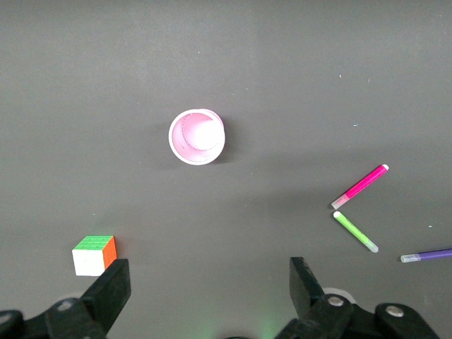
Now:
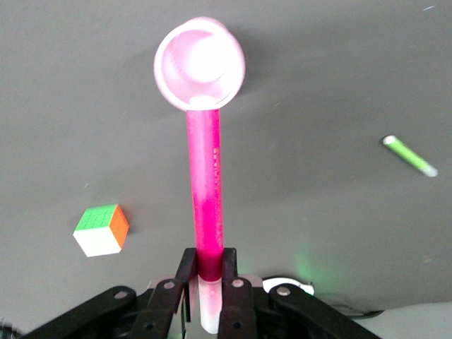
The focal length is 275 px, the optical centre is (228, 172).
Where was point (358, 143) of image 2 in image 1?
[313, 214]
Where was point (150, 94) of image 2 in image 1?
[161, 152]
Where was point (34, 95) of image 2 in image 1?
[80, 139]
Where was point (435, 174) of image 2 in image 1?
[376, 250]
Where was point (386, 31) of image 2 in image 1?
[329, 135]
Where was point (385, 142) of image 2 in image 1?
[334, 215]
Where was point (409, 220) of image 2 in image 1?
[362, 294]
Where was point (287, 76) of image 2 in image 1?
[260, 154]
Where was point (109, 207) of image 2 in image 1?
[105, 237]
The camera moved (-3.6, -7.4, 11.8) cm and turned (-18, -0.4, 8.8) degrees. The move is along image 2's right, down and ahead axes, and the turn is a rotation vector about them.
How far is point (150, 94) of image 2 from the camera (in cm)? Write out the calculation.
In image 1: (161, 152)
Lens distortion: small
Corrected for the turn = (161, 152) rotated by (18, 0.4, -8.8) degrees = (149, 72)
Parallax in y = 72 - 94 = -22 px
Pixels from centre = 72 - 172 = -100 px
Depth = (focal length * move down - pixels from centre * move ahead) / parallax = (275 * (-7.4) - (-100) * 11.8) / (-22) = (-2035 - (-1180)) / (-22) = -855 / (-22) = 38.9 cm
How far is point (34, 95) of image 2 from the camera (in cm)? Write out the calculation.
In image 1: (80, 139)
Lens distortion: small
Corrected for the turn = (80, 139) rotated by (18, 0.4, -8.8) degrees = (60, 71)
Parallax in x = 60 - 34 = 26 px
Pixels from centre = 60 - 228 = -168 px
Depth = (focal length * move right - pixels from centre * move ahead) / parallax = (275 * (-3.6) - (-168) * 11.8) / 26 = (-990 - (-1982.4)) / 26 = 992.4 / 26 = 38.2 cm
